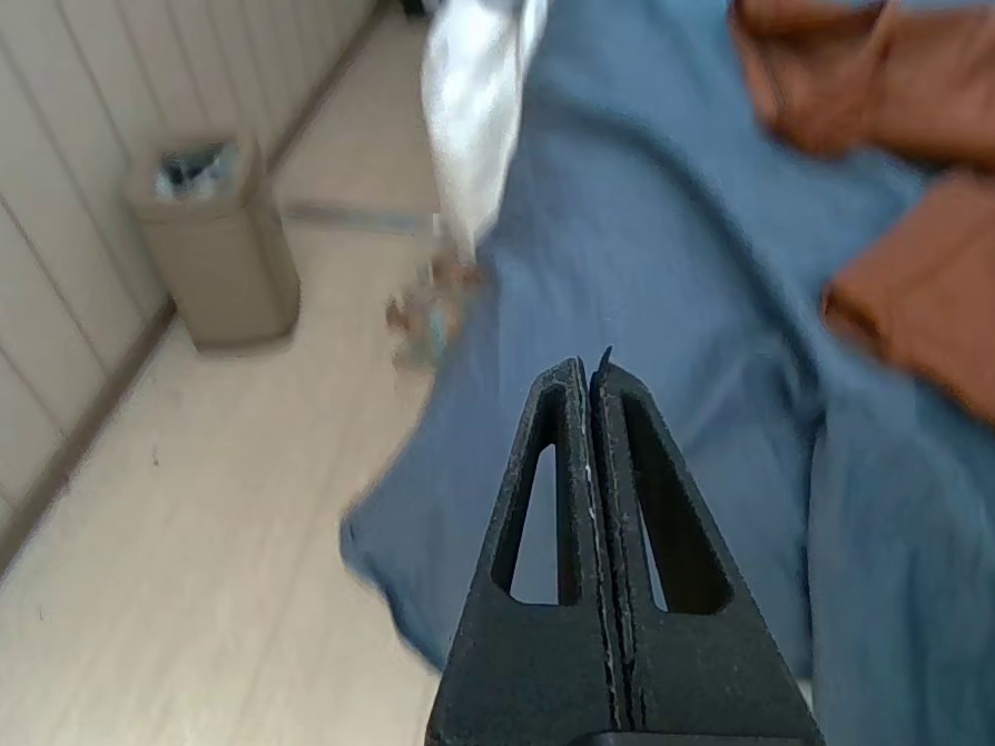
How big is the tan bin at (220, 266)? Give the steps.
Actual span ≈ 31.0 cm
Edge pixels: (182, 139), (244, 343)
Apparent span = sqrt((244 - 182)^2 + (343 - 139)^2) = 213 px
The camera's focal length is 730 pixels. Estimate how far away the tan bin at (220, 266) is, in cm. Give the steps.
Distance = focal length * actual span / apparent span = 730 * 31.0 / 213 = 106.2 cm
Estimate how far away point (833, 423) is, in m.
0.31
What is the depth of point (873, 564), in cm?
32.1
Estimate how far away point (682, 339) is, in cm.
36.2
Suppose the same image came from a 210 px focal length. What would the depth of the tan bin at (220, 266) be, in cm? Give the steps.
Distance = focal length * actual span / apparent span = 210 * 31.0 / 213 = 30.6 cm
